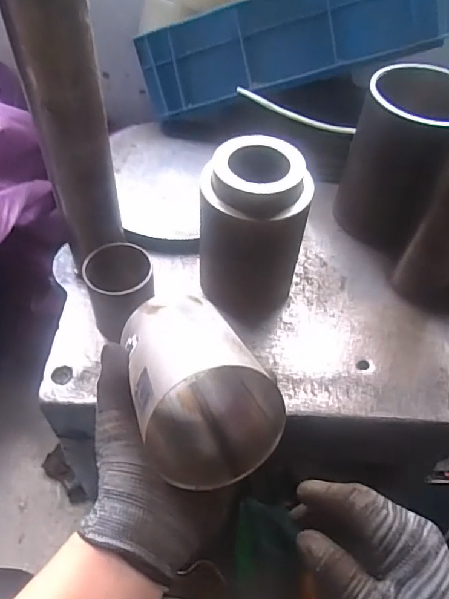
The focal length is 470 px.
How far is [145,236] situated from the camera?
59.6cm

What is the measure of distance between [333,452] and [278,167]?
488mm

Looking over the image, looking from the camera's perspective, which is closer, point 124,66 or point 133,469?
point 133,469

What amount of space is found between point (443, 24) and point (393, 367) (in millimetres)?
451

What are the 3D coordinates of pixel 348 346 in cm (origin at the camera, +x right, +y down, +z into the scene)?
(14.0, 5.3, 53.5)

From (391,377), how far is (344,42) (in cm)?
45.5

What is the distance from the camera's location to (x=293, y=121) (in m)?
0.671

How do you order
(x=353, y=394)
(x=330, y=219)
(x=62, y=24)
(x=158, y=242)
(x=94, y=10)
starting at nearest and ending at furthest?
1. (x=62, y=24)
2. (x=353, y=394)
3. (x=158, y=242)
4. (x=330, y=219)
5. (x=94, y=10)

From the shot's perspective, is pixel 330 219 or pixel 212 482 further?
pixel 330 219

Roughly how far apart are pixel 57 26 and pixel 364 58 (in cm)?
45.1

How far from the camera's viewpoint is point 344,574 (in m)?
0.303

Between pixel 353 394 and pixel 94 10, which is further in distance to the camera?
pixel 94 10

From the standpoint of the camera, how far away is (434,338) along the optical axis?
0.550m

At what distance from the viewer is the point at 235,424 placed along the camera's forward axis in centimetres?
35.7

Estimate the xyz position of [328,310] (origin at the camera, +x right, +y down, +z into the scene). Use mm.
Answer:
(124, 13, 563)

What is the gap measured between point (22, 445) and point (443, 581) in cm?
78.0

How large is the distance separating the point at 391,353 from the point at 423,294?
3.48 inches

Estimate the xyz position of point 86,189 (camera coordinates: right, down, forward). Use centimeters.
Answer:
(-14.0, -11.1, 47.9)

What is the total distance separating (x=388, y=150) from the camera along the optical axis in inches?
21.63

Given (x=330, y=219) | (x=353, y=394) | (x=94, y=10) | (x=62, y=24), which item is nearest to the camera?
(x=62, y=24)

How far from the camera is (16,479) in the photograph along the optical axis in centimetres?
84.3

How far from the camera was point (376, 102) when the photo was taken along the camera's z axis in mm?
538

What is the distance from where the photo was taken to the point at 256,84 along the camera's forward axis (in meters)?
0.685
